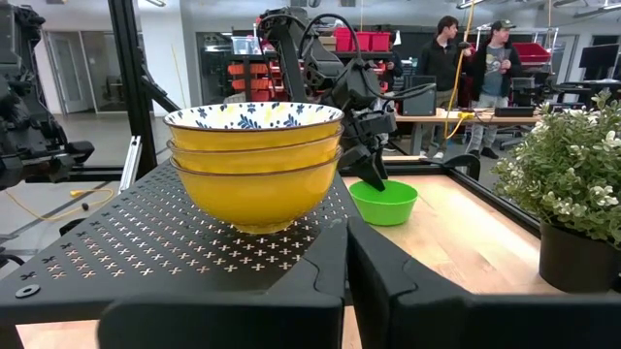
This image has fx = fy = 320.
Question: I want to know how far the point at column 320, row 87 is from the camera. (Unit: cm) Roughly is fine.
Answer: 59 cm

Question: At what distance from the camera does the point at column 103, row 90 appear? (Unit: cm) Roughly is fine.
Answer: 437 cm

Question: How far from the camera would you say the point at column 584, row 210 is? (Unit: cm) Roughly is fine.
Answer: 31 cm

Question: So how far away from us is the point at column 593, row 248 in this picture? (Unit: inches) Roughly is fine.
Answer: 13 in

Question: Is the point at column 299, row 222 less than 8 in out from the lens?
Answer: no

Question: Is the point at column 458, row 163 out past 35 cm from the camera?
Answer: yes

